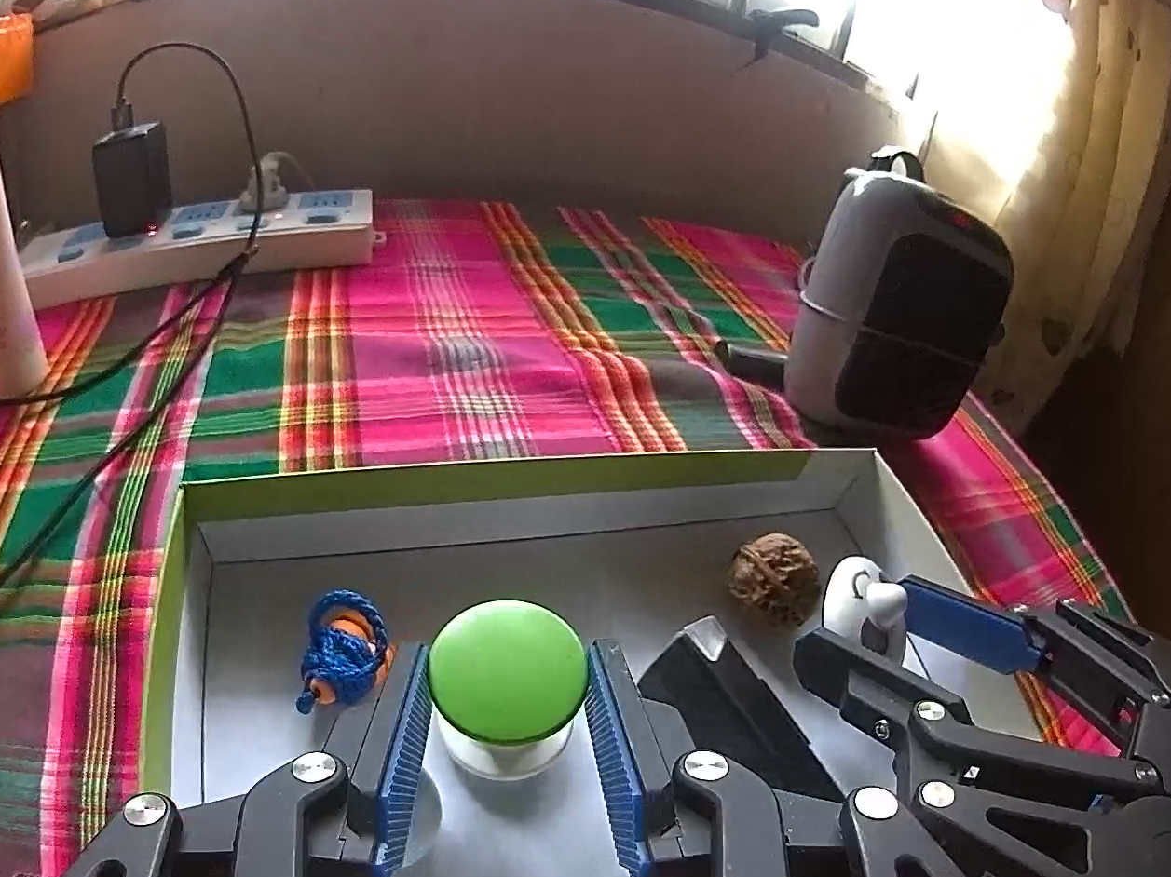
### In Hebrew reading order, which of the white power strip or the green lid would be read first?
The green lid.

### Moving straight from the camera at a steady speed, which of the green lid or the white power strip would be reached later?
The white power strip.

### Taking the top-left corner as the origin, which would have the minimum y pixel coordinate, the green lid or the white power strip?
The white power strip.

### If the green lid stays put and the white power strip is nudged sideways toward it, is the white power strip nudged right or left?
Right.

